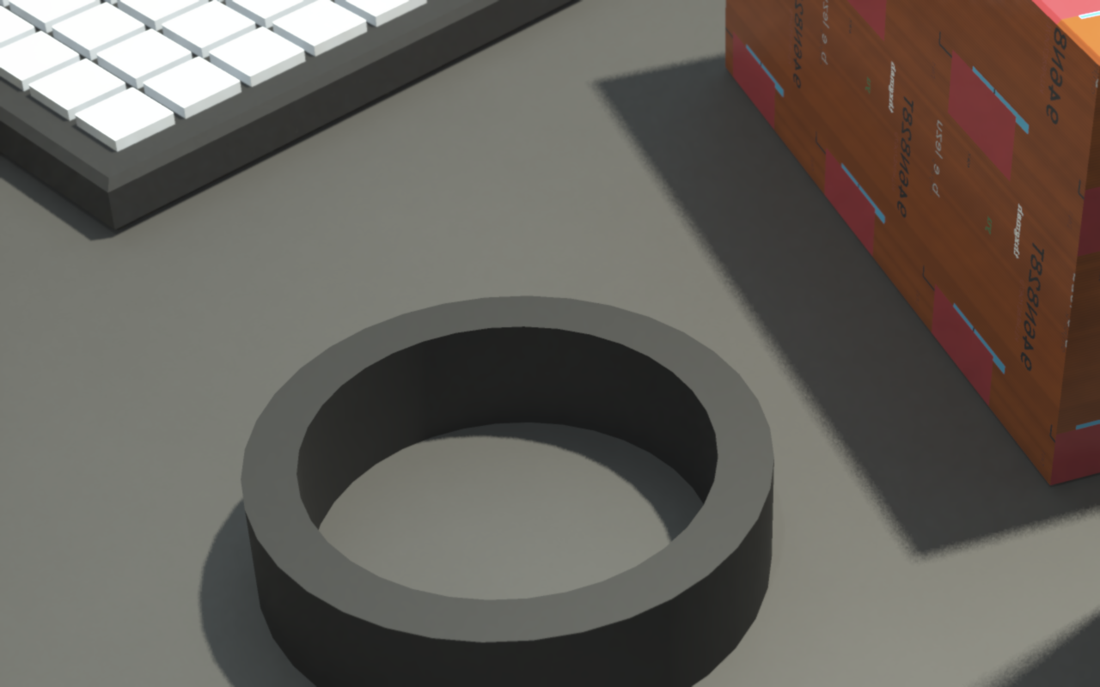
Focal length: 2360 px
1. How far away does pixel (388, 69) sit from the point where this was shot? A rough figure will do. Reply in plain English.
The image puts pixel (388, 69) at a depth of 566 millimeters.
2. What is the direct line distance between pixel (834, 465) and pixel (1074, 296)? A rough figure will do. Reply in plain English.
distance from pixel (834, 465) to pixel (1074, 296) is roughly 61 millimeters
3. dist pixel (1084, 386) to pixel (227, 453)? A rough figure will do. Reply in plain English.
The distance of pixel (1084, 386) from pixel (227, 453) is about 166 millimeters.
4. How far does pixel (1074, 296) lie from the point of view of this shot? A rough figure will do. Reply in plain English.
The image puts pixel (1074, 296) at a depth of 421 millimeters.
